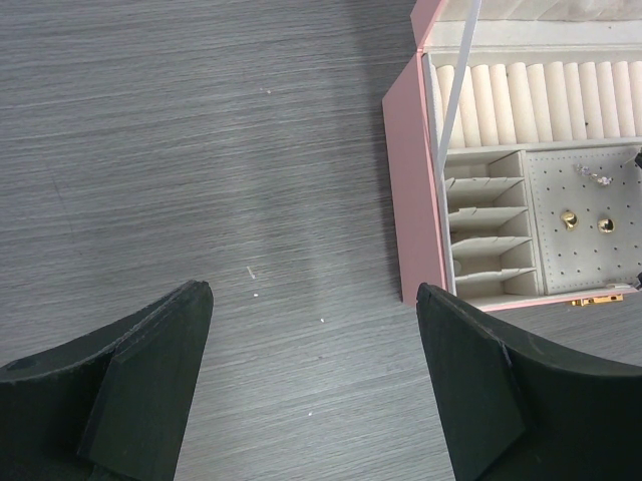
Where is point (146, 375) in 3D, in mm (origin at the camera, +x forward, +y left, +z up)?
(93, 42, -32)

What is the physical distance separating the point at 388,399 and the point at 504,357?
0.256 m

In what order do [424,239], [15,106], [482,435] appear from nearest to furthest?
1. [482,435]
2. [424,239]
3. [15,106]

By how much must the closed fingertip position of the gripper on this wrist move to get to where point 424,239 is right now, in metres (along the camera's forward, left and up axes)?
(0.115, -0.072, 0.020)

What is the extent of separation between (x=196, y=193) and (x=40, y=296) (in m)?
0.133

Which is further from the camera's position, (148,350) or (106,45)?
(106,45)

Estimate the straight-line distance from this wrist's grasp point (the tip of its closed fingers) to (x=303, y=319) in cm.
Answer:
16.5

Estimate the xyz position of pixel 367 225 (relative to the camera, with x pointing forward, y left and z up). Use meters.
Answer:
(0.321, -0.037, 0.014)

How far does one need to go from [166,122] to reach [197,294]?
0.217 metres

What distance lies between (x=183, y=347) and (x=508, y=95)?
266mm

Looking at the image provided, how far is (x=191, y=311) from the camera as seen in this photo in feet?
0.410

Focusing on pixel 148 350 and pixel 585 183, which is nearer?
pixel 148 350

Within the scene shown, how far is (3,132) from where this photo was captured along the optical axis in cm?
28.3

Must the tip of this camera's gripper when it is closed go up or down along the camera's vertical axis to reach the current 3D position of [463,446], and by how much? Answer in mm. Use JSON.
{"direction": "down", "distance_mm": 35}

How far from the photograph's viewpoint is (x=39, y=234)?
284 millimetres

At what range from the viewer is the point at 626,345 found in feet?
1.147

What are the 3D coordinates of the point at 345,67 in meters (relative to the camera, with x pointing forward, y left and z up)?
(0.325, -0.020, 0.145)

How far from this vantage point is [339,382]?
0.310 meters

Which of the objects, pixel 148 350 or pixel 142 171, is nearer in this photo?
pixel 148 350

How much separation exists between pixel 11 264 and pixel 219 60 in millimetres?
216

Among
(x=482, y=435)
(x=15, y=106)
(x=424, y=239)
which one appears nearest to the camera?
(x=482, y=435)

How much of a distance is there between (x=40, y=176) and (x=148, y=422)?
0.269 m

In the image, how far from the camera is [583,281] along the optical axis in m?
0.258

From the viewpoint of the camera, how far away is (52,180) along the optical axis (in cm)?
28.7

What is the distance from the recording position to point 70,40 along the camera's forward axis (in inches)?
11.56

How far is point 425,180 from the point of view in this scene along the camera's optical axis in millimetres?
253

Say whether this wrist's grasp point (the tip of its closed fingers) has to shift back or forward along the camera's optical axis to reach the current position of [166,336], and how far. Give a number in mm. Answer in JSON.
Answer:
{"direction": "back", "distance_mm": 44}
